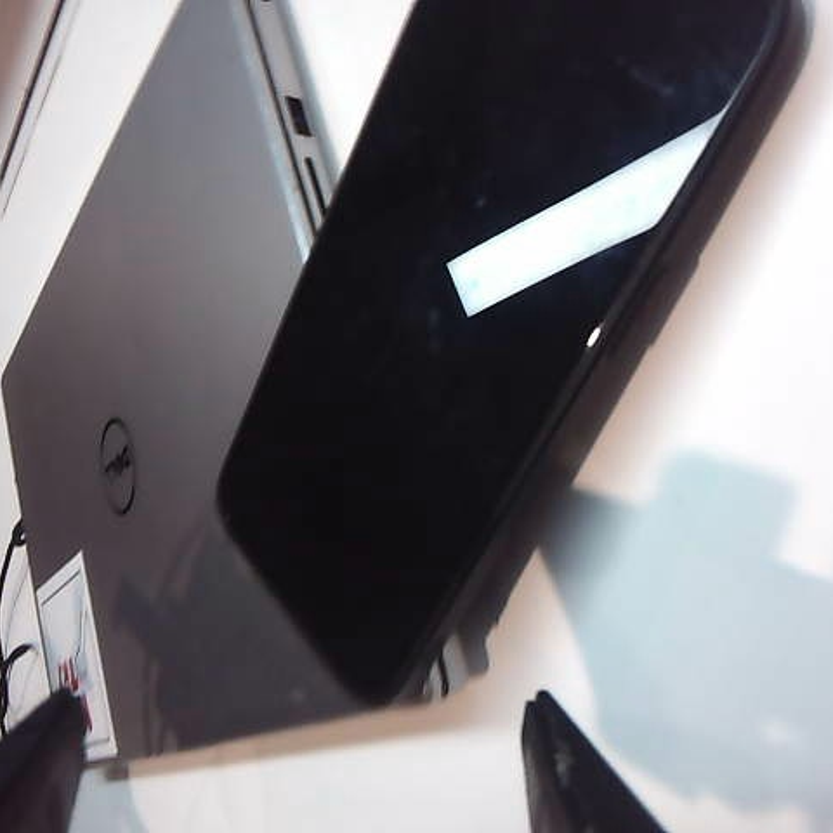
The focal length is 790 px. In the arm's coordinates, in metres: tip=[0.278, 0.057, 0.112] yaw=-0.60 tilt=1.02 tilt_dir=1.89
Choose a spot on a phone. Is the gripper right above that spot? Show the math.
Phone: at (554, 151)
Going straight down, the gripper lands at: (691, 620)
Offset right in the picture ≈ -0.021 m
Offset up in the picture ≈ 0.087 m
Picture right, in the arm's axes = (cos(yaw), sin(yaw)) = (cos(-0.60), sin(-0.60)) = (0.825, -0.565)
Picture up, in the arm's axes = (-sin(yaw), cos(yaw)) = (0.565, 0.825)
Move = offset right × picture right + offset up × picture up = -0.021 × (0.825, -0.565) + 0.087 × (0.565, 0.825) = (0.032, 0.084) m
Goal = tip + move = (0.278, 0.057) + (0.032, 0.084) = (0.310, 0.141) m
Distance to move = √(0.032² + 0.084²) = 0.090 m
Lined up (within 0.02 m)? 0.090 ≥ 0.02, so no
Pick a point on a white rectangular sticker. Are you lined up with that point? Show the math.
White rectangular sticker: at (72, 655)
Going straight down, the gripper lands at: (691, 620)
Offset right in the picture ≈ -0.322 m
Offset up in the picture ≈ -0.087 m
Picture right, in the arm's axes = (cos(yaw), sin(yaw)) = (cos(-0.60), sin(-0.60)) = (0.825, -0.565)
Picture up, in the arm's axes = (-sin(yaw), cos(yaw)) = (0.565, 0.825)
Move = offset right × picture right + offset up × picture up = -0.322 × (0.825, -0.565) + (-0.087) × (0.565, 0.825) = (-0.315, 0.110) m
Goal = tip + move = (0.278, 0.057) + (-0.315, 0.110) = (-0.037, 0.167) m
Distance to move = √((-0.315)² + 0.110²) = 0.334 m
Lined up (within 0.02 m)? 0.334 ≥ 0.02, so no
